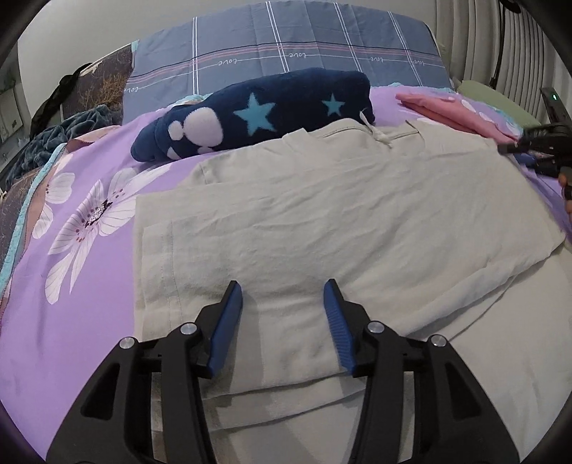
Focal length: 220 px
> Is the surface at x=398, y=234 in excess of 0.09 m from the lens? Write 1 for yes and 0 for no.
1
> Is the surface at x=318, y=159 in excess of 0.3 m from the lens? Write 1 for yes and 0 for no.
0
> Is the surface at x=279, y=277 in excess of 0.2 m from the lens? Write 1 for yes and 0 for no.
0
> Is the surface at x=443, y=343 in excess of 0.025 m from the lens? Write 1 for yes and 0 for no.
1
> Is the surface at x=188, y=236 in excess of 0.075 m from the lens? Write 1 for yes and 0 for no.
1
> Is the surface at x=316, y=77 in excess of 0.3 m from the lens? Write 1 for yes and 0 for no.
0
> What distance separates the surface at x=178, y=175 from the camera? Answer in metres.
0.223
